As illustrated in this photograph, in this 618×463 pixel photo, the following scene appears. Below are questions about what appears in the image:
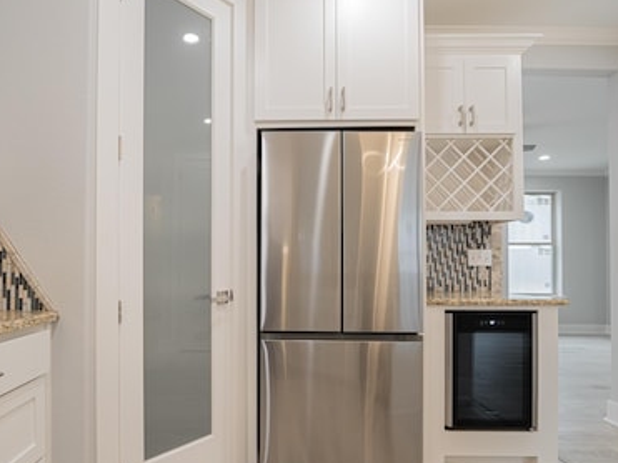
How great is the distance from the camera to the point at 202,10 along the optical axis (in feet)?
7.64

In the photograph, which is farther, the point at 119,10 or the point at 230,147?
the point at 230,147

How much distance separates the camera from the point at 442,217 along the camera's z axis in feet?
9.82

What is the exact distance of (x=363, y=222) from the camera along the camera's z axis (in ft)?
8.05

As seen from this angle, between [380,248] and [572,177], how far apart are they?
26.8 feet

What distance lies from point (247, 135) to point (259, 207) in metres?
0.39

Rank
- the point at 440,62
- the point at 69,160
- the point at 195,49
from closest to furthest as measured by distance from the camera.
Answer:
the point at 69,160 < the point at 195,49 < the point at 440,62

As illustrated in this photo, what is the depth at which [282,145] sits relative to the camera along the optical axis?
8.01ft

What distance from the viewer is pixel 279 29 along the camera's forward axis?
259cm

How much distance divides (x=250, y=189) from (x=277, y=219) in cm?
24

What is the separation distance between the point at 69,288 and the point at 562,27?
147 inches

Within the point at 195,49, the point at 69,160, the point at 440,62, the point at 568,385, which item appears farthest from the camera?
the point at 568,385

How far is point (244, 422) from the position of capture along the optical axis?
7.97 ft

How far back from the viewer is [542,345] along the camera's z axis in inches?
106

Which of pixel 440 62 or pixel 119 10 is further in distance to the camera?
pixel 440 62

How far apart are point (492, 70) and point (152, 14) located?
6.70 feet

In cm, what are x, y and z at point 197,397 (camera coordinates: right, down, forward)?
(-55, 80, 220)

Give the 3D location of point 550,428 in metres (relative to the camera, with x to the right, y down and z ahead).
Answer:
(1.28, 1.07, 2.68)

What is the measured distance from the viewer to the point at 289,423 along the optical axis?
237 centimetres

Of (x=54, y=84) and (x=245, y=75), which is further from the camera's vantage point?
(x=245, y=75)

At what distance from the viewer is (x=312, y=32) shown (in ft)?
8.53

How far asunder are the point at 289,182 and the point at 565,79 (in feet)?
11.3

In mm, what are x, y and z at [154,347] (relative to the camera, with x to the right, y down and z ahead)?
(-693, 516, 2010)
